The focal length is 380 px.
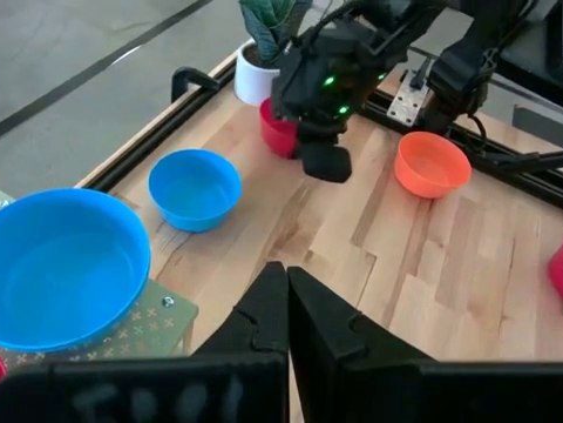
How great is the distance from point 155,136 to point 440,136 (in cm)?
46.3

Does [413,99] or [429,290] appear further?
[413,99]

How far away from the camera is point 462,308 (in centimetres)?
51.3

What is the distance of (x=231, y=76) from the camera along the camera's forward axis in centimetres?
70.2

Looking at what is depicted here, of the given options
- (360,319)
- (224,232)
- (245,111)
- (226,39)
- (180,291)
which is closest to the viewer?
(360,319)

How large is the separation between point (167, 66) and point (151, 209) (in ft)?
6.222

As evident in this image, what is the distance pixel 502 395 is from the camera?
3.9 cm

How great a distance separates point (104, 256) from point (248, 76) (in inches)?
17.38

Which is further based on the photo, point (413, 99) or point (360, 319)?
point (413, 99)

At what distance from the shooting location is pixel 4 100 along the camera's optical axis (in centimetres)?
172.4

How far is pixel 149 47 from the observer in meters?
2.218

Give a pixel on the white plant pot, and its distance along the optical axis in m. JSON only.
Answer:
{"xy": [256, 73], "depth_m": 0.628}

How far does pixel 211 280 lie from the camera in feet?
1.510

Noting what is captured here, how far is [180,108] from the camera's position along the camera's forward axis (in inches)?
24.46

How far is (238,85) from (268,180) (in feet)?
0.667

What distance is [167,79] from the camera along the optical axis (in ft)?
6.783

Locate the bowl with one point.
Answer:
(278,127)

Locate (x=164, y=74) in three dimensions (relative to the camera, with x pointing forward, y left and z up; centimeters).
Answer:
(208.8, 65.6, 76.5)

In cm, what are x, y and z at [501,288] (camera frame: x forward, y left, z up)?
(54.6, -30.5, -10.7)
